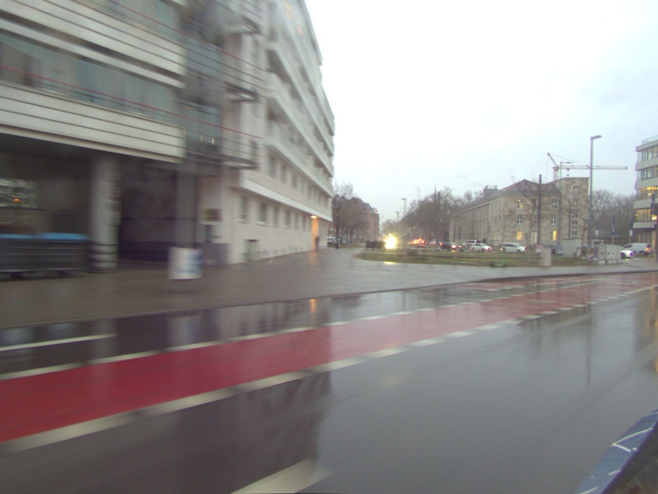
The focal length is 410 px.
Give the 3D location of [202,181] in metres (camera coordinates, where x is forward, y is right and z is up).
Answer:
(20.35, -6.49, 3.21)

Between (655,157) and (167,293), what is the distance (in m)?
97.3

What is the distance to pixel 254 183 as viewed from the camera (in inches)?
875

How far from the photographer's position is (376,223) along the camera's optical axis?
7577 cm

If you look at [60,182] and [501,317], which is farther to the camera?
[60,182]

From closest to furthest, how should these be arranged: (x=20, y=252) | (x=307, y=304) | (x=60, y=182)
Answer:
(x=307, y=304) → (x=20, y=252) → (x=60, y=182)

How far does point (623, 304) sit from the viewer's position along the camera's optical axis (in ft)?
36.6

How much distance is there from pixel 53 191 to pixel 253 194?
11.4 m

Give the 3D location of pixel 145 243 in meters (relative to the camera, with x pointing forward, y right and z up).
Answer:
(21.02, -9.75, 0.21)

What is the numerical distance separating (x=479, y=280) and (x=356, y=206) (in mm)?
60607

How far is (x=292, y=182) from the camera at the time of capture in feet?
114

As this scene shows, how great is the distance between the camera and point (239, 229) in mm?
21676

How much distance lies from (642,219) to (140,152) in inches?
3843

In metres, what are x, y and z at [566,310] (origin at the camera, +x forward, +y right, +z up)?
(9.99, 5.50, -1.41)

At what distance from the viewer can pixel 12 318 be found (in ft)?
24.1

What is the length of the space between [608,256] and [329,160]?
2971cm

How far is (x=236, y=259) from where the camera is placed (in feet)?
70.0

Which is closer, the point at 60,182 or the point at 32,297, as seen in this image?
the point at 32,297

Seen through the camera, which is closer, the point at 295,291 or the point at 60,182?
the point at 295,291

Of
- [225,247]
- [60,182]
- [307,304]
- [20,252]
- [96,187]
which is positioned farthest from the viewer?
[60,182]

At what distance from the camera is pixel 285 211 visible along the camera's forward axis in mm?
32428

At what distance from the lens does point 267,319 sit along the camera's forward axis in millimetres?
27311

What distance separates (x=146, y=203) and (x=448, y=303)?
16697mm
